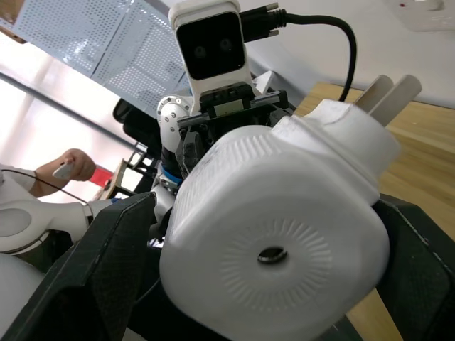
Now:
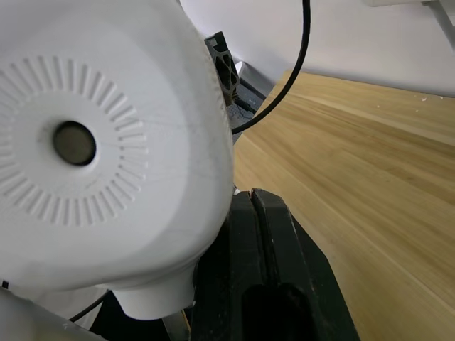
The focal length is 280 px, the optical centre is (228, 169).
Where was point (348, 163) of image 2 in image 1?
[382, 179]
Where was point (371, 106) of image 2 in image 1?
[407, 123]
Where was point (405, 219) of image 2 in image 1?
hidden
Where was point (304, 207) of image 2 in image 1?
hidden
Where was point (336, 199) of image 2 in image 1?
hidden
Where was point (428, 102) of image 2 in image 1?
out of view
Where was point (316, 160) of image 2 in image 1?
hidden
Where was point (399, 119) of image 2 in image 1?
[436, 137]
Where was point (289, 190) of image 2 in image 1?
hidden
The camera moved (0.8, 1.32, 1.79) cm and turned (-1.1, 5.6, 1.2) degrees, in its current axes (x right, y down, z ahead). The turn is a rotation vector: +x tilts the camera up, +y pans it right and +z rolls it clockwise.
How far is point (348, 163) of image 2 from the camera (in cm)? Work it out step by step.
In image 1: (382, 179)
Lens distortion: small
Without the rotation = (382, 179) rotated by (1.1, -5.6, -1.2) degrees = (348, 170)
Disparity in y = 170 - 163 = 7 px, too small to triangulate
Estimated depth ≈ 43.0 cm
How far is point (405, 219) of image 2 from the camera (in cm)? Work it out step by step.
In image 1: hidden, so can't triangulate
Estimated depth ≈ 32.4 cm
